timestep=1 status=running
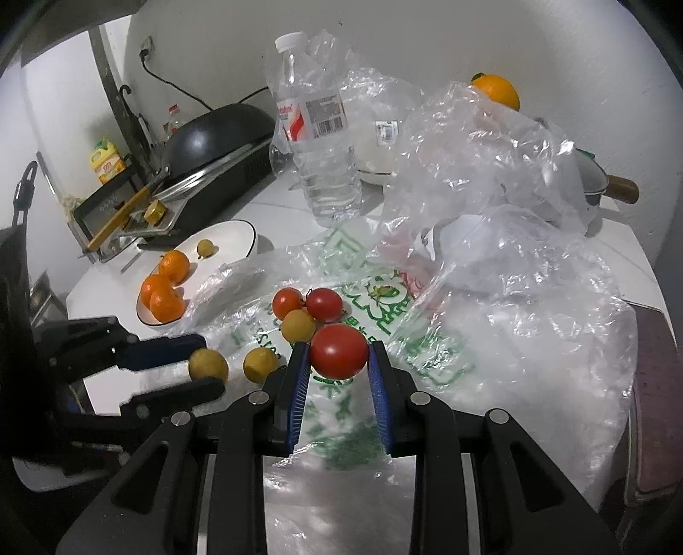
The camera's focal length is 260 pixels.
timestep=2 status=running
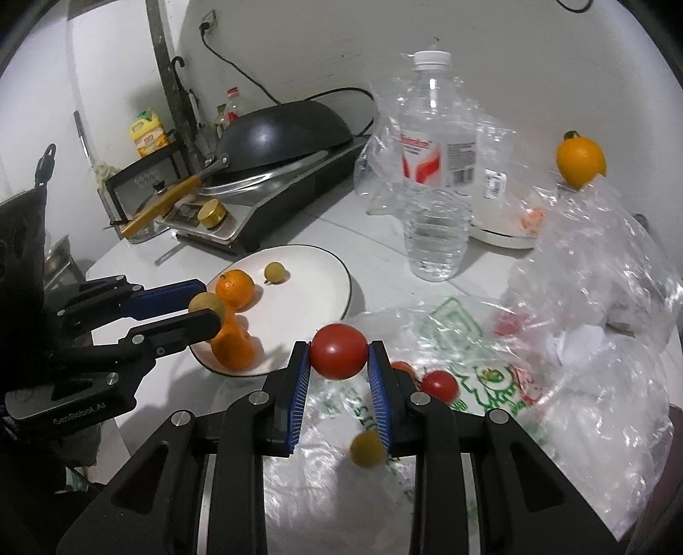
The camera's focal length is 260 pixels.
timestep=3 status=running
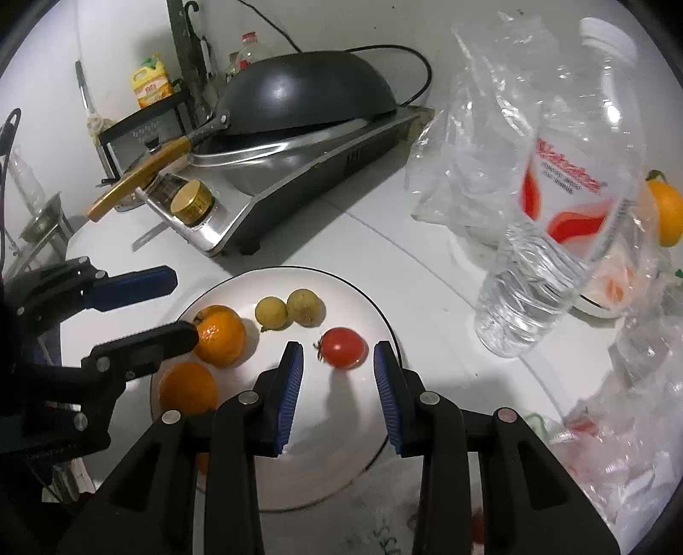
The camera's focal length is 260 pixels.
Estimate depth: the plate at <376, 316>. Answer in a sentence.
It's roughly 170 mm from the lens.
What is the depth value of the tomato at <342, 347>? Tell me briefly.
Close to 160 mm.
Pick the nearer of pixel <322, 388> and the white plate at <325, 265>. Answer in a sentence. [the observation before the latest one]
Pixel <322, 388> is in front.
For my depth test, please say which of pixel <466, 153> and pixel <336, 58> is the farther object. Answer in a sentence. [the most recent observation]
It would be pixel <336, 58>.
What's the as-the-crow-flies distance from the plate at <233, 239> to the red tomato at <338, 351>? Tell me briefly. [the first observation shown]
Best guess: 261 mm.
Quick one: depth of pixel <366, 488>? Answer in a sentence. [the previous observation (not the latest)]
The depth is 134 mm.
